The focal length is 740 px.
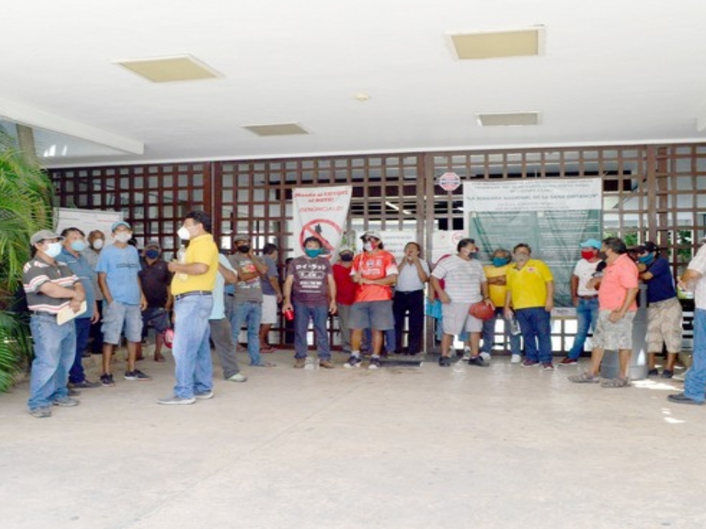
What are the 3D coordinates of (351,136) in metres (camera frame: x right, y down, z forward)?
(-0.02, -1.44, 8.34)

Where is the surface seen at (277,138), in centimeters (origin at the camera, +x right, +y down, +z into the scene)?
(-86, -143, 840)

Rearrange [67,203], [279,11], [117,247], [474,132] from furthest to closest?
[67,203], [474,132], [117,247], [279,11]

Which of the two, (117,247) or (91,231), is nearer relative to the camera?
(117,247)

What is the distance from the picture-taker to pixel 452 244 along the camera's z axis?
9052mm

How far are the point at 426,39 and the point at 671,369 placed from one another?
14.1 ft

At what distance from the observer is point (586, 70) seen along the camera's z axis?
226 inches

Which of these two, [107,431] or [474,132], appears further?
[474,132]

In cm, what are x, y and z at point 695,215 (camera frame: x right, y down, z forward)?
(391, -56, 851)

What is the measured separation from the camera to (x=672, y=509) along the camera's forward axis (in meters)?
3.37

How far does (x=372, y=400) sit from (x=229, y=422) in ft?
4.43

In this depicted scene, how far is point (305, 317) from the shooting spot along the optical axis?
7961 mm

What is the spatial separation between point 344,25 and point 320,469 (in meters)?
2.75

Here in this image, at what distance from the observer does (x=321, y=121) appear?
24.8 feet

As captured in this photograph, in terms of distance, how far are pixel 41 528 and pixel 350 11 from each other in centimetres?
327

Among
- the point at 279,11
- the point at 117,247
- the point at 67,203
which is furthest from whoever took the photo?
the point at 67,203

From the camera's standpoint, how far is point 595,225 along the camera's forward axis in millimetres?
8662

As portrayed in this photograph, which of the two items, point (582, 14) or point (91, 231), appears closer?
point (582, 14)

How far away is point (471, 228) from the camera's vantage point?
8.94m

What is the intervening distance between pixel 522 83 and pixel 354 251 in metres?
3.59

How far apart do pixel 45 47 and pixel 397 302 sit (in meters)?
4.85

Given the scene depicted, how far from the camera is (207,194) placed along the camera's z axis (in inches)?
385

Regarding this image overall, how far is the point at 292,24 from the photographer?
4.73 m
